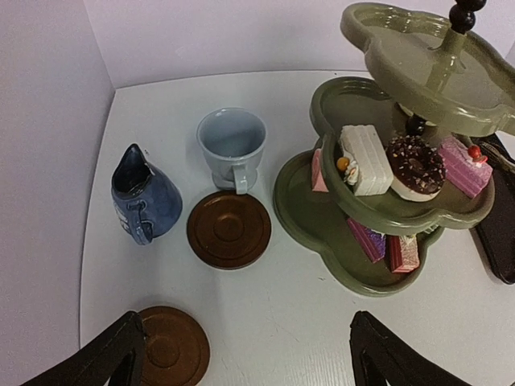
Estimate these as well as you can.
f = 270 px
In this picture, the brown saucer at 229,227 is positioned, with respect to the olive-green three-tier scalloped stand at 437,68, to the left.
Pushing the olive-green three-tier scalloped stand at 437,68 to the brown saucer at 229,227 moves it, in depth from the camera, farther
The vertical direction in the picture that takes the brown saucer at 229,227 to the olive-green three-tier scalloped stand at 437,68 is up.
